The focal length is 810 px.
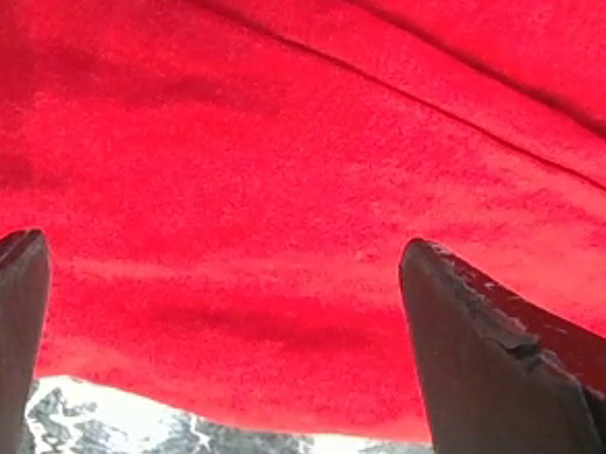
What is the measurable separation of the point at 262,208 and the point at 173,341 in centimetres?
4.4

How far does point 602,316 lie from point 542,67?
7.9 cm

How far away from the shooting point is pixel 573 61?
0.180 metres

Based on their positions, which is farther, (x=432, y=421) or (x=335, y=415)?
(x=335, y=415)

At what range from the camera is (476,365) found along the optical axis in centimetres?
11.1

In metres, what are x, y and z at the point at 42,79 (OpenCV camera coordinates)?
(-0.052, -0.029, 0.155)

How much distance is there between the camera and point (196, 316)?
0.654 ft

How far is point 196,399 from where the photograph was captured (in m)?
0.211

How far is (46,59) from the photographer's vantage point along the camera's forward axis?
0.500 ft

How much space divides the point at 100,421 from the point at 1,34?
0.121 metres

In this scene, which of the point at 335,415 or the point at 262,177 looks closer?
the point at 262,177

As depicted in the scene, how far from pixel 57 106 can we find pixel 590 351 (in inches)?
4.33

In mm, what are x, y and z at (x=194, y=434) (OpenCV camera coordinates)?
(-32, 60, 240)

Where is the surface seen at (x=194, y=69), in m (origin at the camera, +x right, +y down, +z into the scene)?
(-0.022, -0.032, 0.160)

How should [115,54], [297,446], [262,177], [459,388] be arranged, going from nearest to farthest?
[459,388] < [115,54] < [262,177] < [297,446]

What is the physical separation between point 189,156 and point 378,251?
5.3 centimetres

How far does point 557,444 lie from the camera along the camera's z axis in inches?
3.36

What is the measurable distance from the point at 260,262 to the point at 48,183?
0.053 meters

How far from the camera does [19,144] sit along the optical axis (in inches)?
6.38

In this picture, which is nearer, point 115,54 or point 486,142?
point 115,54

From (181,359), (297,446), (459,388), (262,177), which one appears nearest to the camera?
(459,388)

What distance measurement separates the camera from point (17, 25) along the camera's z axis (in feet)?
0.484

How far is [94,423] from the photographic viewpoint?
0.227 metres
